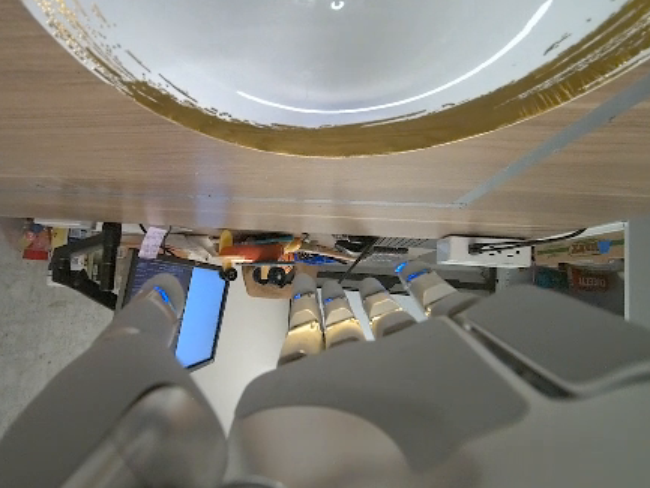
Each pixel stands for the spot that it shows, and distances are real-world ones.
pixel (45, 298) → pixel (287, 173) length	137 centimetres.
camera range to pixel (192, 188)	44 centimetres.
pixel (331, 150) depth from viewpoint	27 centimetres.
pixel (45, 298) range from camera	117 centimetres.
